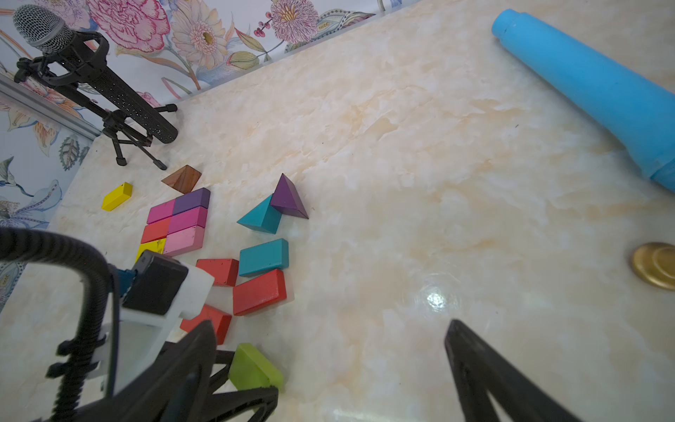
Operator: Which one is farther, camera-wise: the microphone @ column 109, row 87 or the building block @ column 263, row 257?
Robot: microphone
Operator: Teleop here, how wide is the building block @ column 263, row 257 so I can set the jaws in centimetres?
Robot: 3.3
Operator: how far away is the microphone @ column 109, row 87 from the building block @ column 263, row 257
Use centimetres.
Robot: 38.2
